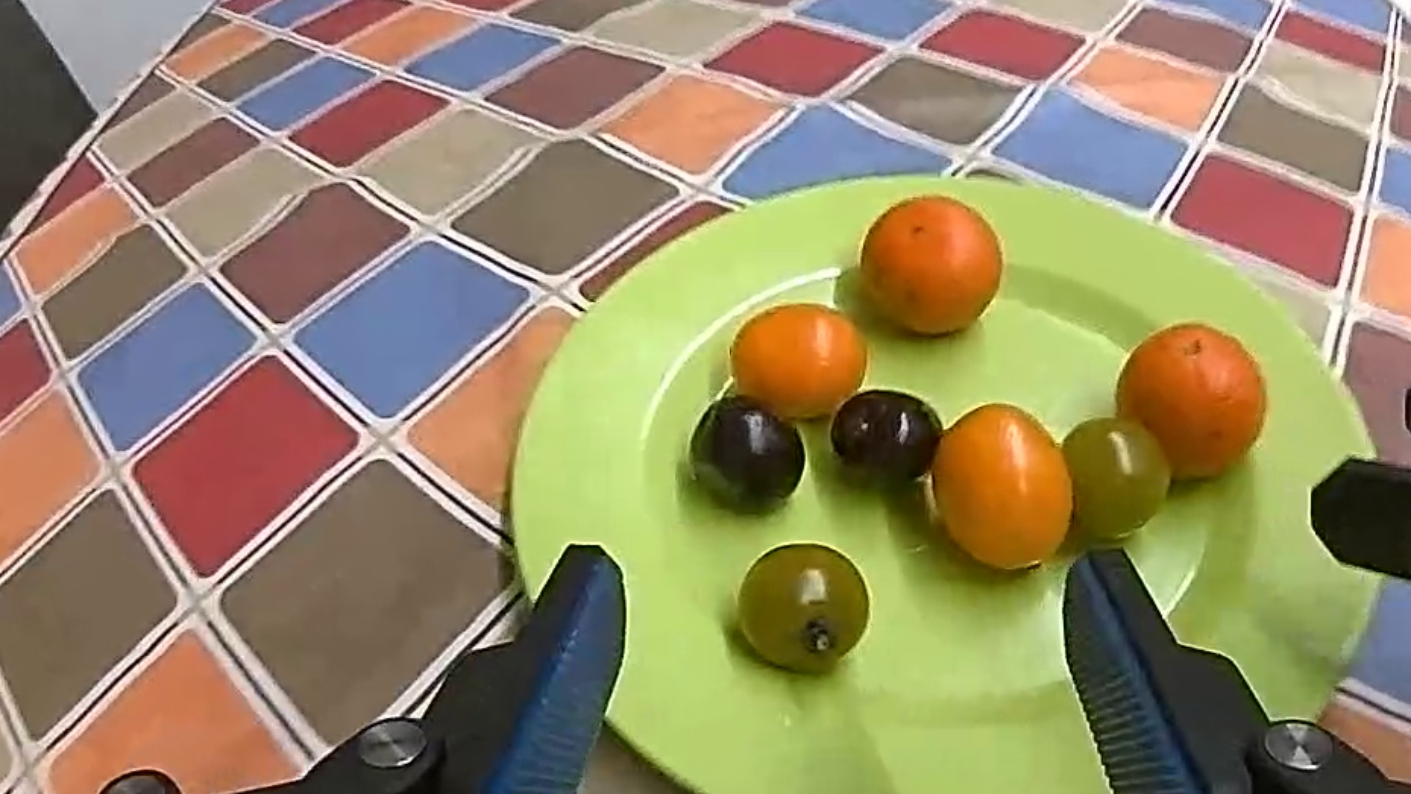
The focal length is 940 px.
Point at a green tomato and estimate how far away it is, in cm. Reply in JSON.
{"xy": [1120, 471], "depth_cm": 20.8}
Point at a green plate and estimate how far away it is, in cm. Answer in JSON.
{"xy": [950, 752], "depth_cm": 17.2}
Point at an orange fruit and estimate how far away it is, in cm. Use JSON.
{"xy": [1187, 381], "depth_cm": 21.8}
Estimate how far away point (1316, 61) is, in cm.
45.0
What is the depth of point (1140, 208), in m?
0.337
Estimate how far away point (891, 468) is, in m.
0.219
